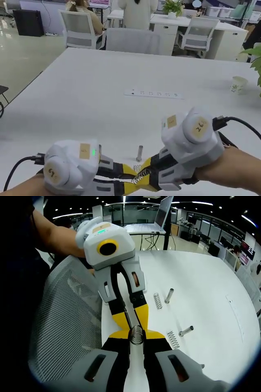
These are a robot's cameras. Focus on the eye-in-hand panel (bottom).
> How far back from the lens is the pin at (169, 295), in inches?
9.1 in
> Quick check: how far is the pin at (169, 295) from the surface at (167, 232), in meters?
0.546 m
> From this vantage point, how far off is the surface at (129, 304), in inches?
10.5 in
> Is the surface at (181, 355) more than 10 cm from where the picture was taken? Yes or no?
No
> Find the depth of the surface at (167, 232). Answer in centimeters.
49.8 cm
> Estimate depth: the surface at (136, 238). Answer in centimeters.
288.5 cm
